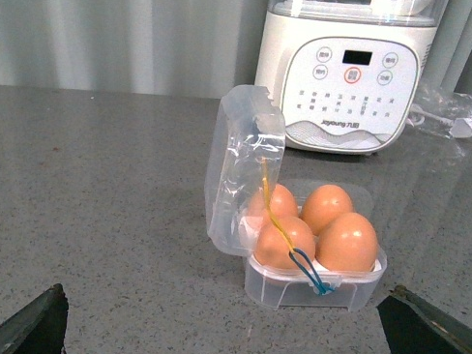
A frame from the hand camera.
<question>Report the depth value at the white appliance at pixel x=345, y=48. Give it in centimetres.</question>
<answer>Approximately 43.6 cm.</answer>
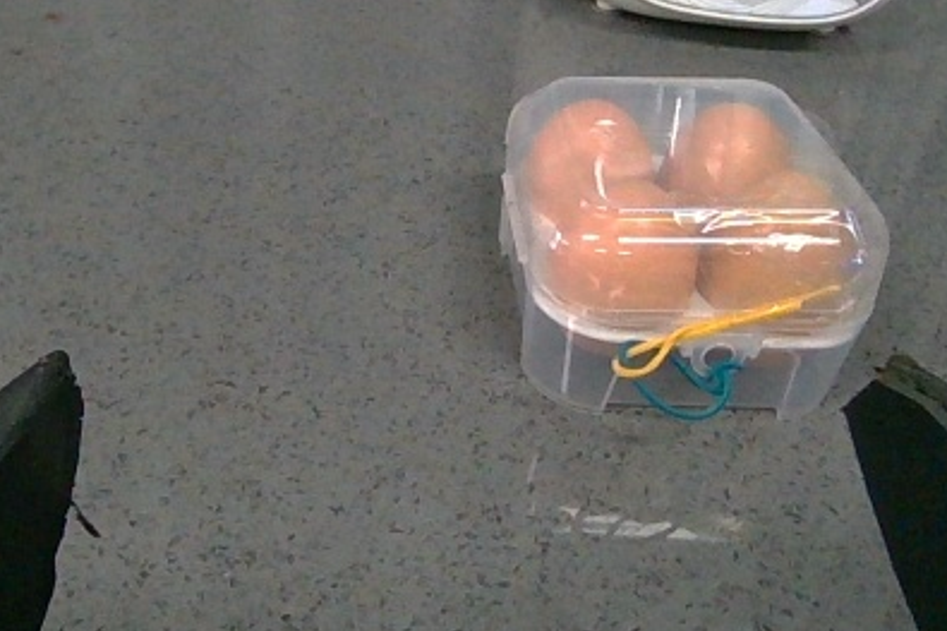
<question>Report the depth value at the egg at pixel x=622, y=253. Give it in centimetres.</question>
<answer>Approximately 25.6 cm.</answer>
